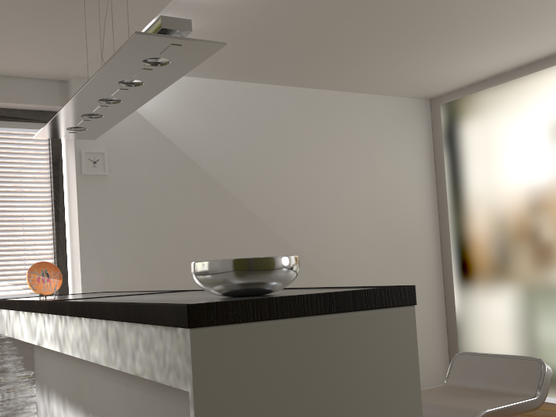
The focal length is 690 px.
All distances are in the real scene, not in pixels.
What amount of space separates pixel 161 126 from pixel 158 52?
284 cm

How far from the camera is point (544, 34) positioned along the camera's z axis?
16.2 ft

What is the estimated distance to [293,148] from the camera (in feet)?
19.1

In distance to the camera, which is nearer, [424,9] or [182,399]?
[182,399]

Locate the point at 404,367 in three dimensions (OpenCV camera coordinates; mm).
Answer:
(335, 421, 1794)

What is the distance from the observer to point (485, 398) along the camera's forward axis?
2207mm

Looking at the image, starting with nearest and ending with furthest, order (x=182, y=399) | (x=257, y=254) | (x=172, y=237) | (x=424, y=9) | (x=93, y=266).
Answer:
(x=182, y=399) → (x=424, y=9) → (x=93, y=266) → (x=172, y=237) → (x=257, y=254)

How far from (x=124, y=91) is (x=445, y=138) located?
420cm

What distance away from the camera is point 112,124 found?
11.5 ft

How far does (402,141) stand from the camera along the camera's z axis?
6.44 meters

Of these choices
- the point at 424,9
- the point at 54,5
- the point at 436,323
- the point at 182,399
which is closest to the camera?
the point at 182,399

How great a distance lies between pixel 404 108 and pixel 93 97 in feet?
13.4

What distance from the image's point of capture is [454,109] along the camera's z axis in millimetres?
6366

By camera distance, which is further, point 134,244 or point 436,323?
point 436,323

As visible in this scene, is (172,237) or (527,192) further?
(527,192)

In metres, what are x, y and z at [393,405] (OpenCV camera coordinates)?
(0.30, 0.51, 1.76)

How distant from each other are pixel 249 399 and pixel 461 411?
823mm

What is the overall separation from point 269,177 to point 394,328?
12.9ft

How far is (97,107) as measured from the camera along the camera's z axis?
3.13 m

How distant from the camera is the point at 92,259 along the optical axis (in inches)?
191

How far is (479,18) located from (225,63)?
5.94 feet

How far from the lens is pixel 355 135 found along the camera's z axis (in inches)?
243

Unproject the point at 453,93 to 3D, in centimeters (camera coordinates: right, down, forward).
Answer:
(162, -106, 640)
